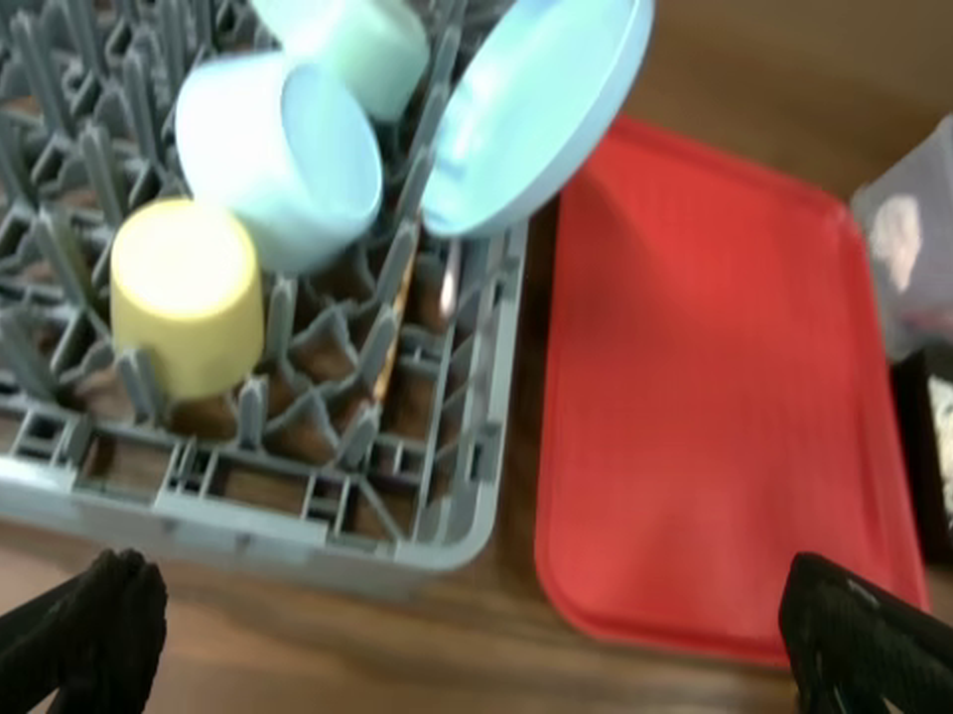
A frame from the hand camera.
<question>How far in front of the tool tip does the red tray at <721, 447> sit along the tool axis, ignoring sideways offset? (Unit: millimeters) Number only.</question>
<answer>312</answer>
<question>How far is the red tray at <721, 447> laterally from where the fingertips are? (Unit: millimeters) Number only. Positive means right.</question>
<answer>175</answer>
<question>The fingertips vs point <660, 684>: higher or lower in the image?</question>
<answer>higher</answer>
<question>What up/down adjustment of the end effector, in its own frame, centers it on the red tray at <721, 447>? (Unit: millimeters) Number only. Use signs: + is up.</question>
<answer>-185</answer>
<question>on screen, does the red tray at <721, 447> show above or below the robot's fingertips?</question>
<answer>above</answer>
